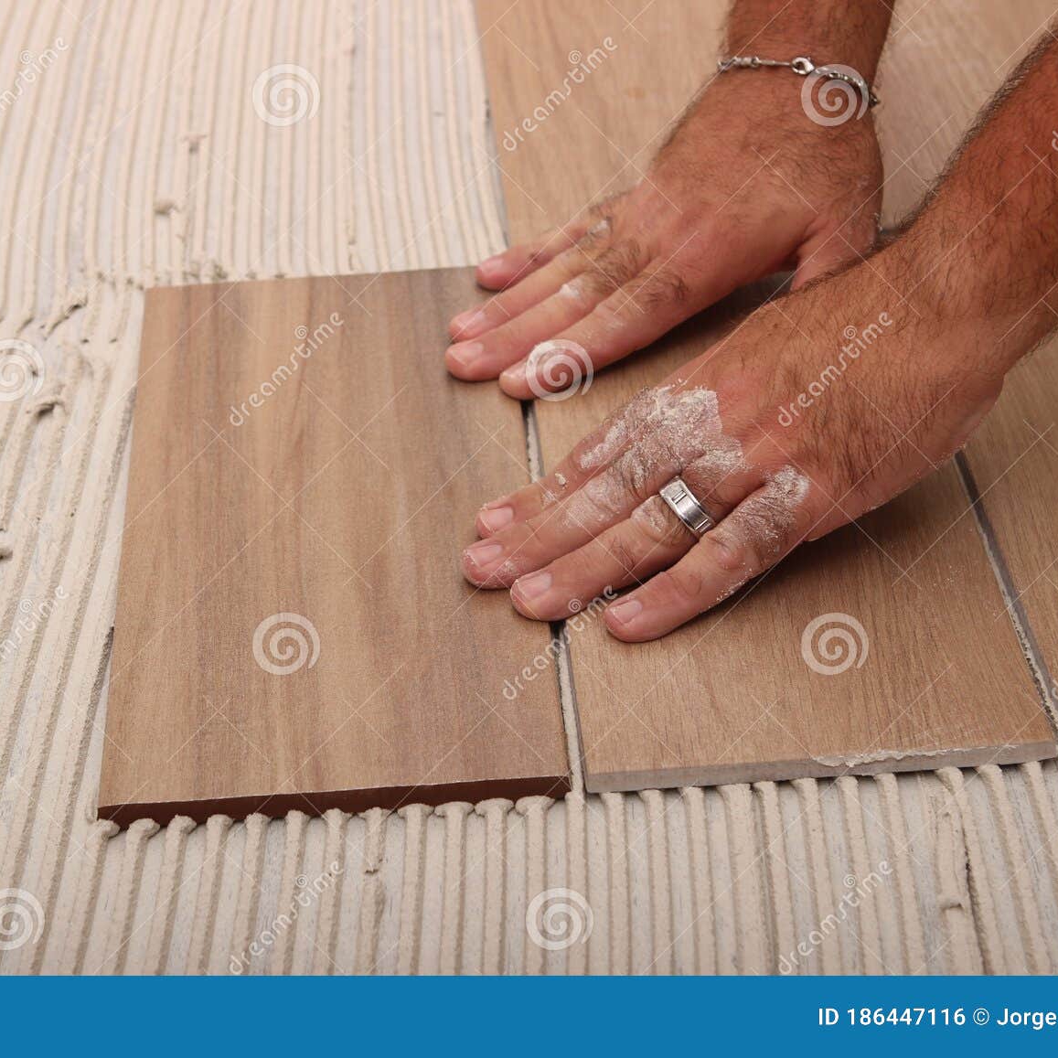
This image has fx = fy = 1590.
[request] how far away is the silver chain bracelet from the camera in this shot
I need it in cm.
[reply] 66.8 centimeters
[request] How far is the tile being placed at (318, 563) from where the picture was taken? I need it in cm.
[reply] 59.8 centimeters
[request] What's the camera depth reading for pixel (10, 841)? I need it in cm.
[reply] 55.3 centimeters
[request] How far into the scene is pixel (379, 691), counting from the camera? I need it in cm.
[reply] 56.5 centimeters
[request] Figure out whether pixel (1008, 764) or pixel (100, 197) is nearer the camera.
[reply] Pixel (1008, 764)
